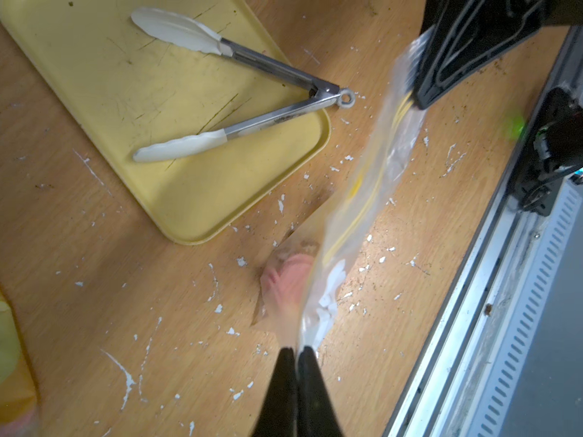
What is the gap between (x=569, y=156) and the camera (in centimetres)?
33.0

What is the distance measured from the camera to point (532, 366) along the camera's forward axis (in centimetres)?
31.6

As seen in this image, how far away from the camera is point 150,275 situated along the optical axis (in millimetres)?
244

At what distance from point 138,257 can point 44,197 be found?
101 mm

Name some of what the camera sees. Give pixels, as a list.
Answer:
- cookies [286,278]

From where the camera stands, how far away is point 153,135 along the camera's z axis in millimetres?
262

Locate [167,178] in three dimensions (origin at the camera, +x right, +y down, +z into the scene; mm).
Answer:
(-131, -40, 259)

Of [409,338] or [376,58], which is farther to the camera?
[376,58]

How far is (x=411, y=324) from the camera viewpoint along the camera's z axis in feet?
0.976

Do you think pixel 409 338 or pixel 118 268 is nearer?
pixel 118 268

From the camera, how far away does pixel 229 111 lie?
11.16 inches

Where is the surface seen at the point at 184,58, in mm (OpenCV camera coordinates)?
(-123, -172, 281)

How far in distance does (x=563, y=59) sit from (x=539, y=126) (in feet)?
0.511

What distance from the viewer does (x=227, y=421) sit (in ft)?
0.788

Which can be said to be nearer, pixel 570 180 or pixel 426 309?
pixel 426 309

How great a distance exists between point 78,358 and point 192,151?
0.688ft

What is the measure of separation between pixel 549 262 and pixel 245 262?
0.422 m

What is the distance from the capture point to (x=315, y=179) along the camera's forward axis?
0.974 feet
